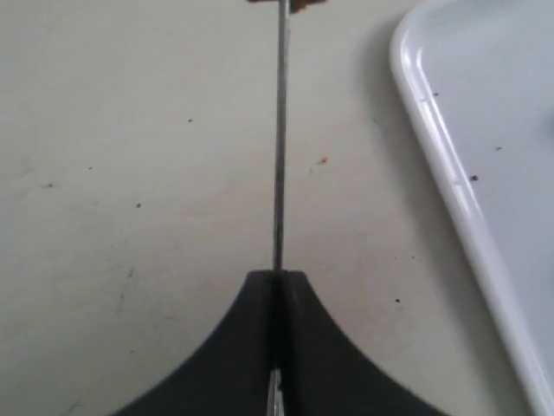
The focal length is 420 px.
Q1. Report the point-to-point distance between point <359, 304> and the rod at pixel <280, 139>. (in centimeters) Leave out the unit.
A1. 9.5

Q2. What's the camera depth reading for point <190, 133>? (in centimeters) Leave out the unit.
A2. 22.0

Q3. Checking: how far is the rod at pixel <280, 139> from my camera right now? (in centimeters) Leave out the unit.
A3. 22.3

